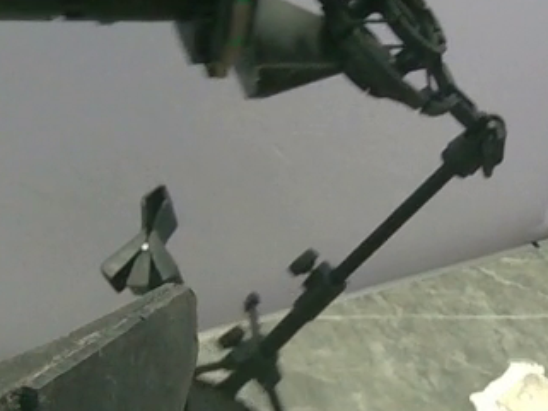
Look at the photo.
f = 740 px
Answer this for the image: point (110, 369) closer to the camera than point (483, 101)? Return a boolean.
True

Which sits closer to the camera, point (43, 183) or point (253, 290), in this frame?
Point (43, 183)

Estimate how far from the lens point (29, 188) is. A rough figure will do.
Approximately 69 cm

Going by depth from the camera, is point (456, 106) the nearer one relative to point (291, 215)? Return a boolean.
True

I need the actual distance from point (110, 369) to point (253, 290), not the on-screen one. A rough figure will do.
Approximately 72 cm

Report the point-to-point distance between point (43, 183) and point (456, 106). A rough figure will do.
Approximately 42 cm

